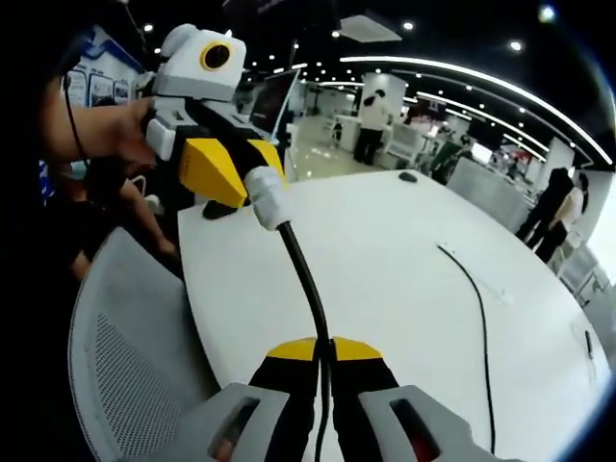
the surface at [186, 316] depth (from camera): 26.4 centimetres
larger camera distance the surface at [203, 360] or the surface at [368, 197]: The surface at [368, 197]
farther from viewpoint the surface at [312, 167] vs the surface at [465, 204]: The surface at [312, 167]
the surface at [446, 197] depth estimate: 81.2 centimetres
